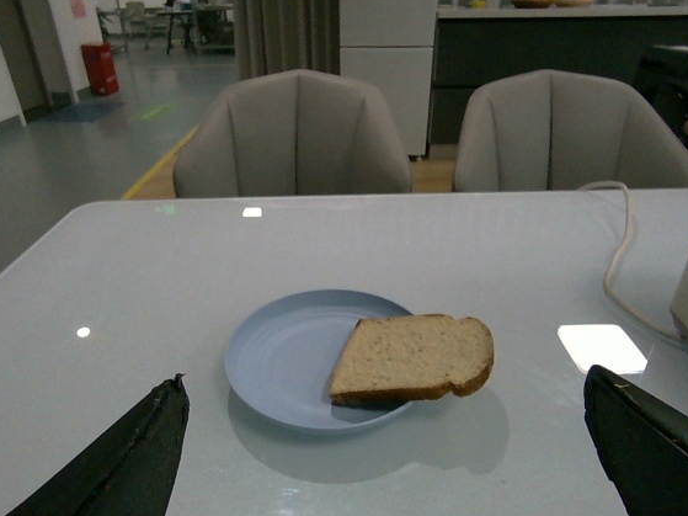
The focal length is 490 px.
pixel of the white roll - no white roll visible
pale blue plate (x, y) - [284, 358]
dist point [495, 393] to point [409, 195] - 19.2 inches
